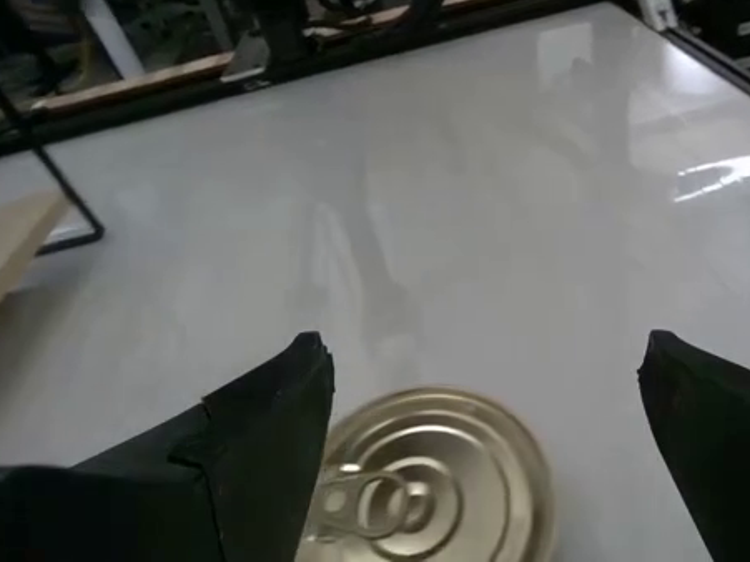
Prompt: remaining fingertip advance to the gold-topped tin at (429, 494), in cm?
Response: 3.8 cm

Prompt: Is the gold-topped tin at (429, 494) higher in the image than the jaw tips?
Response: no

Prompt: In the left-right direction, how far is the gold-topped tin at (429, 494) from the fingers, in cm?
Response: 1.2 cm left

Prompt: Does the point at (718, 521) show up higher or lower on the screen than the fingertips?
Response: lower

